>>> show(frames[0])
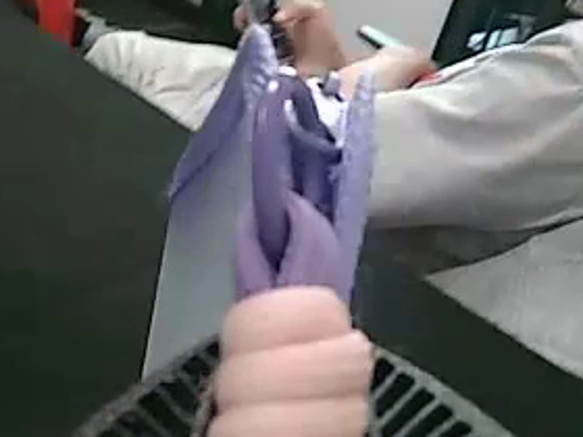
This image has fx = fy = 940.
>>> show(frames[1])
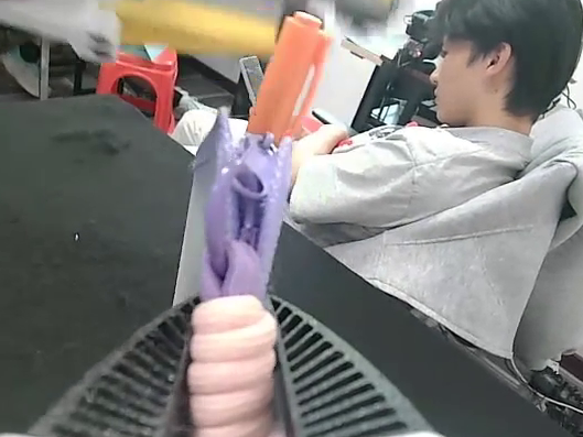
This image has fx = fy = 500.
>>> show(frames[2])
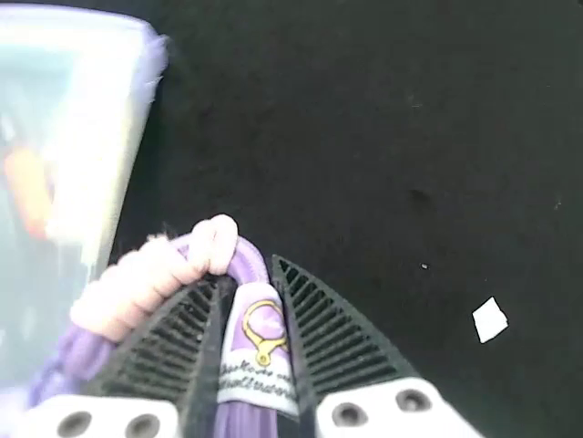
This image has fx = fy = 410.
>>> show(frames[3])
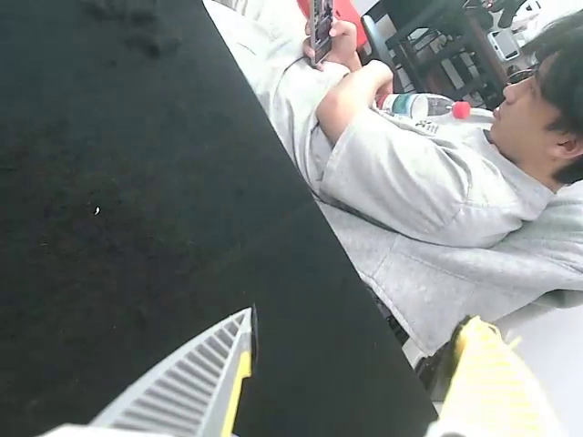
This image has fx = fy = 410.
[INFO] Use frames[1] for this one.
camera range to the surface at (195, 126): 134.7 cm.
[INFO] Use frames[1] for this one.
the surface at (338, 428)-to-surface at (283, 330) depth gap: 2.8 cm.
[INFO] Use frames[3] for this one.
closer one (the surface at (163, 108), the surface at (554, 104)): The surface at (163, 108).
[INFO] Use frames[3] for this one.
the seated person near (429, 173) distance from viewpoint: 60.8 cm.
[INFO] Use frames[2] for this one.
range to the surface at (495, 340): 27.4 cm.
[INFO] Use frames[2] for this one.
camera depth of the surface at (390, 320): 26.1 cm.
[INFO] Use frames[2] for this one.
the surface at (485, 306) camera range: 27.7 cm.
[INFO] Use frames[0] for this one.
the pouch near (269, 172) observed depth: 12.6 cm.
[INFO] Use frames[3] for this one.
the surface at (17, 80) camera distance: 36.6 cm.
